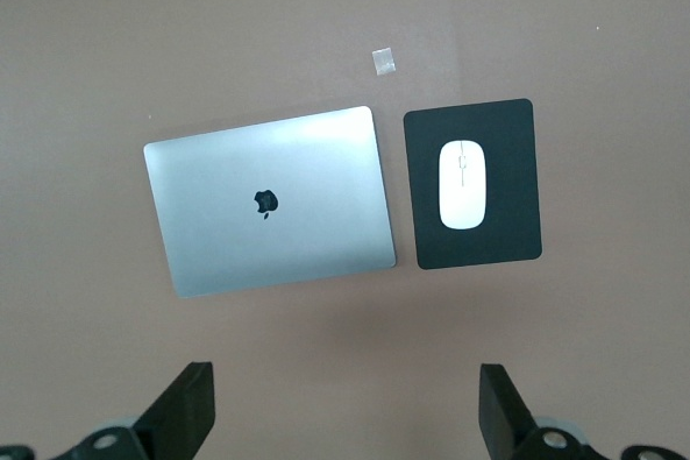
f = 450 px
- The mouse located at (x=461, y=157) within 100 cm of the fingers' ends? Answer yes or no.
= yes
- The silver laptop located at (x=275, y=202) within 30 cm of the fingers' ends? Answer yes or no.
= no
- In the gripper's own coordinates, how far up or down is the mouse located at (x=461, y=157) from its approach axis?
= 8.5 cm up
